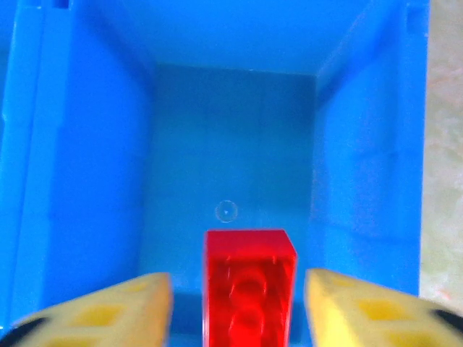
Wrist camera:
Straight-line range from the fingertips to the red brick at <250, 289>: 0.6 cm.
